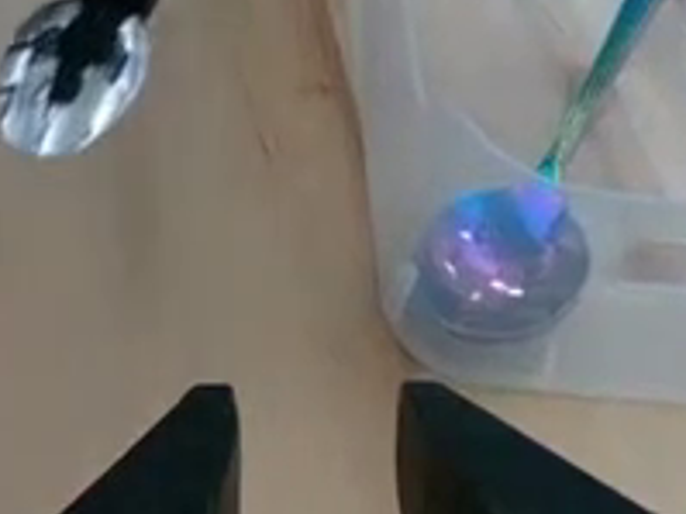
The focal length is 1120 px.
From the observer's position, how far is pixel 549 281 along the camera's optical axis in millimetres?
261

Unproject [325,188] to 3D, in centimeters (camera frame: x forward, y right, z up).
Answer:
(32.2, -0.6, 2.0)

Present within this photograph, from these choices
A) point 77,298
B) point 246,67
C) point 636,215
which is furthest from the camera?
point 246,67

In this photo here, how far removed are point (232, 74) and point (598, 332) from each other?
13.8 cm

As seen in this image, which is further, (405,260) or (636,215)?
(405,260)

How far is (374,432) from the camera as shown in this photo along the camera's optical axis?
0.274 m

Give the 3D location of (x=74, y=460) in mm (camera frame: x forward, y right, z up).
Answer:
(249, -61, -46)

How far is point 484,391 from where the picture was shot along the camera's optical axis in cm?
29.0

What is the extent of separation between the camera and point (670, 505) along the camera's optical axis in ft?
0.927

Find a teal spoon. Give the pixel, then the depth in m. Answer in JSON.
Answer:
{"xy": [580, 122], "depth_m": 0.358}

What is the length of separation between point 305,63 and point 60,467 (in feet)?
0.525

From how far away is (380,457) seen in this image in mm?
271

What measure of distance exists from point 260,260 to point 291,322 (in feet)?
0.069

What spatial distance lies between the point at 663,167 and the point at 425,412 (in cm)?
28.1

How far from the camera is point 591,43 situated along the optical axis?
15.56 inches

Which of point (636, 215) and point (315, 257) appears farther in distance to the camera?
point (315, 257)

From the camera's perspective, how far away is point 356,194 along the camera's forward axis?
1.062 ft

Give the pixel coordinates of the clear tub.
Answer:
(646, 153)

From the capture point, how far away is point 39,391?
0.258 m
